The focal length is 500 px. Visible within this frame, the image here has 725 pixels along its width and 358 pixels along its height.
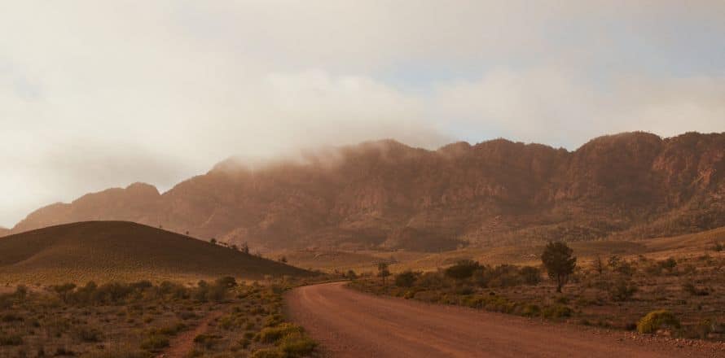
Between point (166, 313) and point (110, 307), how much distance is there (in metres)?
10.1

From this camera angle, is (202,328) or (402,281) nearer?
(202,328)

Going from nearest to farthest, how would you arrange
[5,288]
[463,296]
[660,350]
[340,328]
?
[660,350] → [340,328] → [463,296] → [5,288]

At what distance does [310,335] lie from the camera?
2173cm

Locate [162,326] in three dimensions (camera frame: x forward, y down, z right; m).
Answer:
(26.56, 7.80, -10.55)

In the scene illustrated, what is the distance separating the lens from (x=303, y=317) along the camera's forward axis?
2936cm

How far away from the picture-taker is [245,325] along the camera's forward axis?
26031 millimetres

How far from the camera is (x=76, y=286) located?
217 ft

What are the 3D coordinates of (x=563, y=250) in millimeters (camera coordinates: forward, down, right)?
(55031, 7789, 21943)

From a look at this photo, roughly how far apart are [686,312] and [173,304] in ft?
123

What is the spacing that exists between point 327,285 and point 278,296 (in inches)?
964

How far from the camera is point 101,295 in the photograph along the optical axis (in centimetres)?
4962

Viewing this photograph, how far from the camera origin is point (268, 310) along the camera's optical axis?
34.1 metres

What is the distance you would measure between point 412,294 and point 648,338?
85.9 ft

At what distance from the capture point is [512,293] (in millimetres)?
42719

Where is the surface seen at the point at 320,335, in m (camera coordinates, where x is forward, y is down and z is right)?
(21.83, 6.80, -1.82)

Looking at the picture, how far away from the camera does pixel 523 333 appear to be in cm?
2062

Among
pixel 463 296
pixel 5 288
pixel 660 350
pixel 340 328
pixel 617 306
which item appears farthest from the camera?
pixel 5 288

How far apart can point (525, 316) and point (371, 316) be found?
27.1 feet

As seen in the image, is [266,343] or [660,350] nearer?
[660,350]

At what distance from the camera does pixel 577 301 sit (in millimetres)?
32406

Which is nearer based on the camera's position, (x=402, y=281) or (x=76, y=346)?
(x=76, y=346)

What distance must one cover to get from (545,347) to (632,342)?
3.32 m
